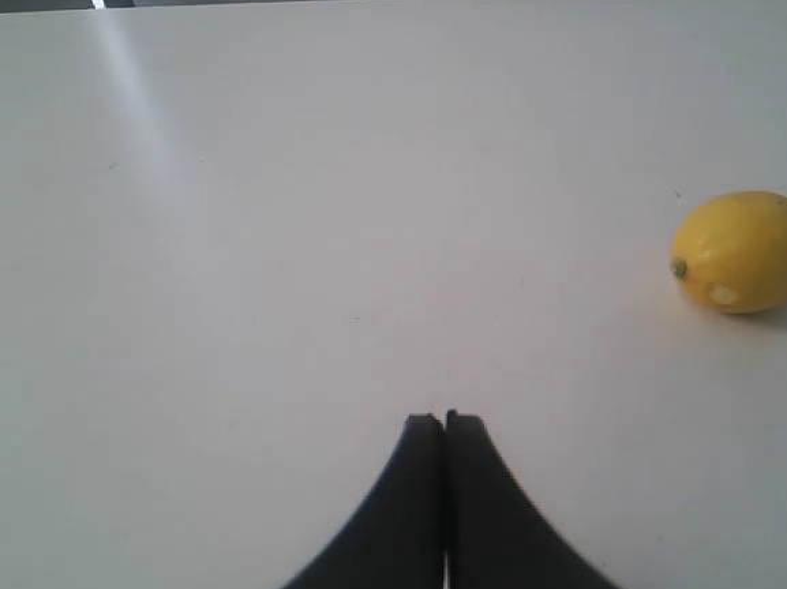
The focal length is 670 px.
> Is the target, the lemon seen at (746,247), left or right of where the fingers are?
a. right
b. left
a. right
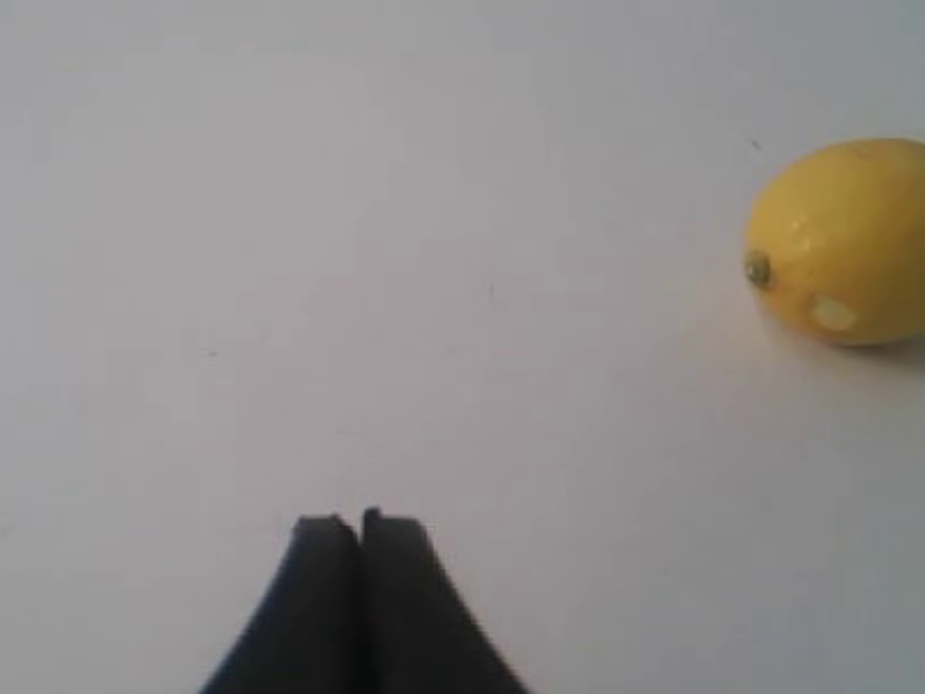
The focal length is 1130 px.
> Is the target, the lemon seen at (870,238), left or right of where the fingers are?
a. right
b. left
a. right
